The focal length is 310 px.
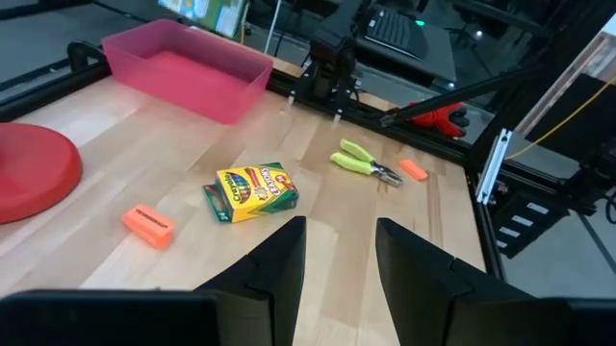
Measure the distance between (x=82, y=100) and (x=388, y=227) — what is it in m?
0.577

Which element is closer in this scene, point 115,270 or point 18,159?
point 115,270

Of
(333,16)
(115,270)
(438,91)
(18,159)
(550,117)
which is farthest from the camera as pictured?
(550,117)

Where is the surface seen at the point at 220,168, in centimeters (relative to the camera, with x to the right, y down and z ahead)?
(-13.7, -1.1, 47.3)

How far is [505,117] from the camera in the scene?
0.608m

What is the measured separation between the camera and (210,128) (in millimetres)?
535

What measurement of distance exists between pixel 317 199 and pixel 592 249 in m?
2.604

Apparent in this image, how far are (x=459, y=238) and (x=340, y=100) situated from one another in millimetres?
367

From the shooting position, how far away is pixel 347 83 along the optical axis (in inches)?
26.66

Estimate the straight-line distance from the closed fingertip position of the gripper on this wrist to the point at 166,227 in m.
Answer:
0.299

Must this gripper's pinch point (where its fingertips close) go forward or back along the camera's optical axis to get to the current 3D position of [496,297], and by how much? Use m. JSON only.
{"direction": "back", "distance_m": 0.053}

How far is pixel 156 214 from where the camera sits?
0.358 meters

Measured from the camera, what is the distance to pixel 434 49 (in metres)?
1.107

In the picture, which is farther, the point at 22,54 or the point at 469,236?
the point at 22,54

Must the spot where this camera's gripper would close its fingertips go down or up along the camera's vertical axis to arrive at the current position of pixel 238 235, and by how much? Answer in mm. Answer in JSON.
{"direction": "down", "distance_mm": 57}

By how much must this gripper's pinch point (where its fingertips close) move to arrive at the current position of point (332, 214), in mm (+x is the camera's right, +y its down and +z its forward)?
(22, 39, 359)

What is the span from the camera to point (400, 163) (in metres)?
0.617

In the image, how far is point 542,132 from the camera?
123.67 inches

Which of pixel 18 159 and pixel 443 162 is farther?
pixel 443 162

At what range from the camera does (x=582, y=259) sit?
2.028m

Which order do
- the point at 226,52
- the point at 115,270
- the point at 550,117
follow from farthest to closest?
the point at 550,117, the point at 226,52, the point at 115,270

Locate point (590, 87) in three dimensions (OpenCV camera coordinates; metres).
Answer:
(2.511, -0.794, 2.770)

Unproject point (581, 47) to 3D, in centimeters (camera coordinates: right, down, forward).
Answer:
(44.6, -21.2, 50.8)

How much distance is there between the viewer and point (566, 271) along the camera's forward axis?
1894 mm

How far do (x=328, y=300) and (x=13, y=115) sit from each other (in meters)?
0.491

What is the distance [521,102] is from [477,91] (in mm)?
81

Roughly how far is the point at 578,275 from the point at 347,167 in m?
2.176
